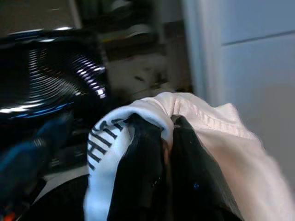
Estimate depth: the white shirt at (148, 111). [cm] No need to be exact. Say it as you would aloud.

eight centimetres

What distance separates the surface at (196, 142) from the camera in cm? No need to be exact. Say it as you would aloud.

seven centimetres

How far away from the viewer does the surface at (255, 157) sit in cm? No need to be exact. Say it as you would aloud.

ten centimetres

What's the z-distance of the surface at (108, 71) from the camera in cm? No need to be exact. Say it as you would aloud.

seventy-seven centimetres

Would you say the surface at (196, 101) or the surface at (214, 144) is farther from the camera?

the surface at (196, 101)

